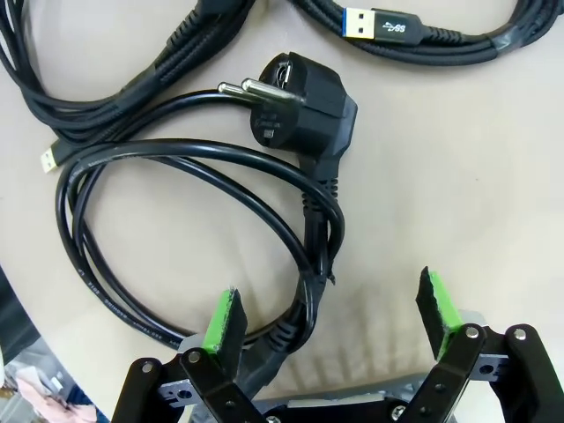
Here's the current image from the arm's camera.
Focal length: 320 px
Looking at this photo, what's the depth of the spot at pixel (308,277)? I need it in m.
0.151 metres

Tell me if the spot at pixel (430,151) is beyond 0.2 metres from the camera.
no

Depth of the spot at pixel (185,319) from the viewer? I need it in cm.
19.0 centimetres

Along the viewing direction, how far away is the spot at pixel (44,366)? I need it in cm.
155.0 centimetres

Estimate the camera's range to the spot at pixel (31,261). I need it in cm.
18.3 centimetres

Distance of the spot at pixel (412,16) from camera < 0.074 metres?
no

